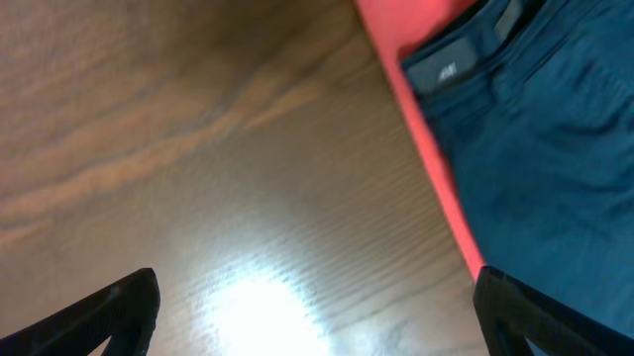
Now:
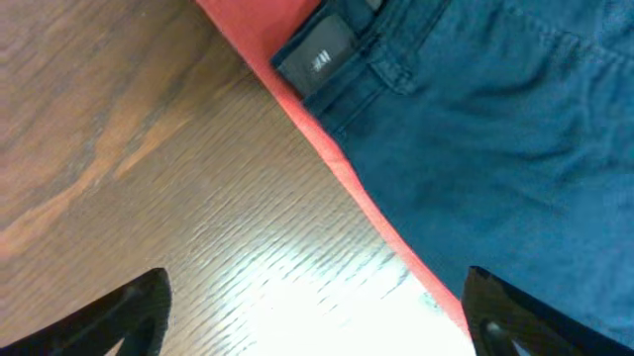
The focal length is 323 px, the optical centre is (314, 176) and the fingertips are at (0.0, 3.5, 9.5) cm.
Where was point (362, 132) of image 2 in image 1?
[466, 138]
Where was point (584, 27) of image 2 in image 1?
out of view
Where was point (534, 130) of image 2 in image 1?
[599, 166]
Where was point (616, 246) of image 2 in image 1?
out of view
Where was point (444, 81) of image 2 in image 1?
[537, 112]
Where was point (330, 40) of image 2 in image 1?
[460, 57]
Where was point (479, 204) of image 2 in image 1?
[543, 218]
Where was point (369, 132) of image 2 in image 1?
[471, 139]
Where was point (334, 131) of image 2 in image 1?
[443, 132]
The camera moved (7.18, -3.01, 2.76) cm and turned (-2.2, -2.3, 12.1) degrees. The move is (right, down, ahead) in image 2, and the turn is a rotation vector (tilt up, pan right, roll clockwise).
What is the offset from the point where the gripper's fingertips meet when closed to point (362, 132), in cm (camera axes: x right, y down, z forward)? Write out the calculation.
Match in image 1: (466, 138)
Lens distortion: small
Without the rotation = (466, 138) rotated by (2.2, 2.3, -12.1) degrees = (470, 91)
Parallax in x = 470 - 362 = 108 px
Pixels from centre = 470 - 314 = 156 px
Depth = (focal length · move right - pixels from centre · move ahead) / parallax = (323 · 7.18 - 156 · 2.76) / 108 = (2319.14 - 430.56) / 108 = 1888.58 / 108 = 17.5 cm
Right of the camera = (x - centre x) · depth / focal length = (362 - 314) · 17.5 / 323 = 2.6 cm
Down from the camera = (y - centre y) · depth / focal length = (132 - 176) · 17.5 / 323 = -2.4 cm
From the fingertips = (right, down, depth) - fingertips = (2.6, -2.4, 17.5) - (0.0, 3.5, 9.5) = (2.6, -5.9, 8.0) cm
Between the fingers? no
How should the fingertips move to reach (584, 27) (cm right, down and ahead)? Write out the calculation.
Match in image 1: out of view, so can't triangulate
Depth ≈ 18.0 cm
Right of the camera ≈ 15.3 cm
Down from the camera ≈ -8.5 cm
From the fingertips = (right, down, depth) - fingertips = (15.3, -8.5, 18.0) - (0.0, 3.5, 9.5) = (15.3, -12.0, 8.5) cm
Between the fingers? no
